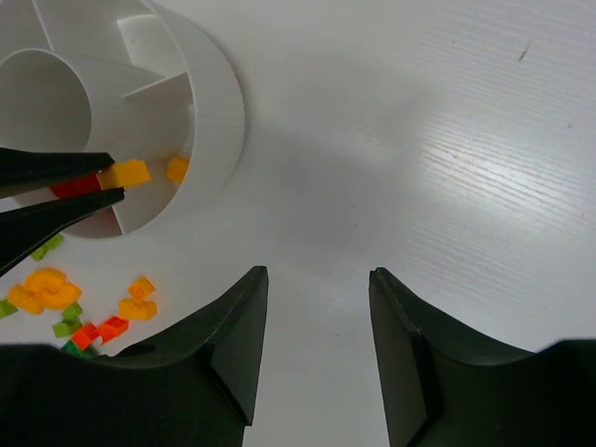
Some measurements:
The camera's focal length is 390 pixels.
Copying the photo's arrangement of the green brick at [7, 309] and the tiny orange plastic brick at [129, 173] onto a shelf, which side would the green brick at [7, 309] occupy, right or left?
left

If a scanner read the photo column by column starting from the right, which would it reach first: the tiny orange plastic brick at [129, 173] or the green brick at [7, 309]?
the tiny orange plastic brick

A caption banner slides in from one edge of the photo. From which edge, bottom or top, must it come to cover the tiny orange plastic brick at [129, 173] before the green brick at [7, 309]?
top

